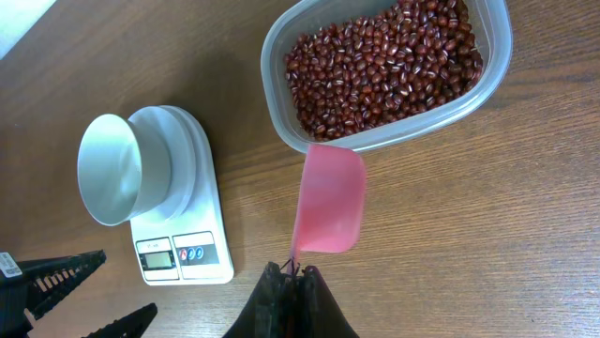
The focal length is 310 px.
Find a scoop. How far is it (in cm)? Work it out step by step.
Position in the image: (334, 174)
Endpoints: (323, 252), (339, 147)
Apparent size = √((339 − 323)² + (252 − 147)²) = 106 px
Actual size ≈ 3.9 cm
Depth = focal length × actual size ÷ apparent size = 310 × 3.9 ÷ 106 = 11.4 cm
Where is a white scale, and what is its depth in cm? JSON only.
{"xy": [178, 233], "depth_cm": 36.6}
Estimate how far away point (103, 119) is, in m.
0.331
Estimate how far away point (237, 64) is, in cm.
35.1
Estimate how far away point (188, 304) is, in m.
0.391
